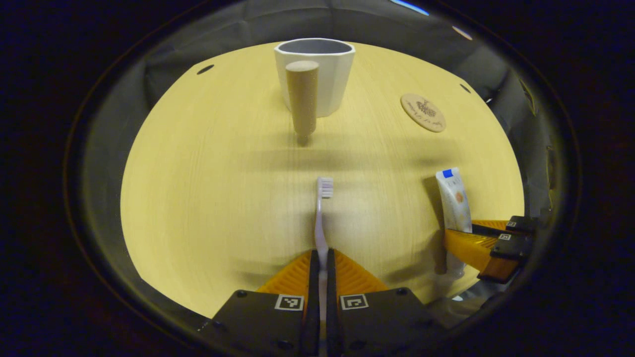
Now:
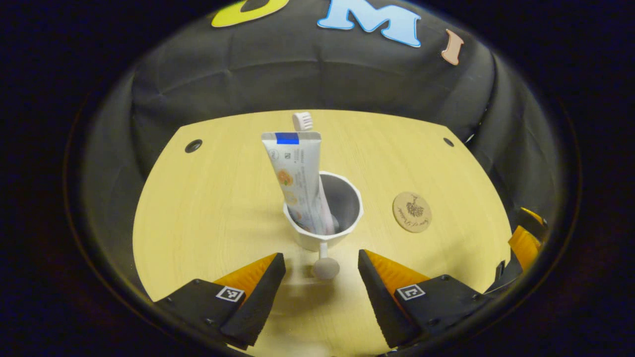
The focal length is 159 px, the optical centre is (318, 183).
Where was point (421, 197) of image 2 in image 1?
[432, 103]
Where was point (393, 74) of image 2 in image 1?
[405, 21]
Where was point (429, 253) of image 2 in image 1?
[446, 157]
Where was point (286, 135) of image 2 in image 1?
moved
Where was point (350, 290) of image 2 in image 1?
[347, 165]
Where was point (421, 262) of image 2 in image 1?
[437, 162]
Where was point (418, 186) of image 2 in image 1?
[429, 98]
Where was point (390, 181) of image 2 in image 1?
[398, 85]
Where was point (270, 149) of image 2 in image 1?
moved
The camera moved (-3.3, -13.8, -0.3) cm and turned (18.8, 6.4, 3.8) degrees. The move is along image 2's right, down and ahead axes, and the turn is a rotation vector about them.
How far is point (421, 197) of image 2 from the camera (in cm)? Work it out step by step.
In image 1: (432, 103)
Lens distortion: too large to triangulate
Depth ≈ 29.0 cm
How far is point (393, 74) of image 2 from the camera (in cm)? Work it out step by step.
In image 1: (405, 21)
Lens distortion: too large to triangulate
Depth ≈ 39.1 cm
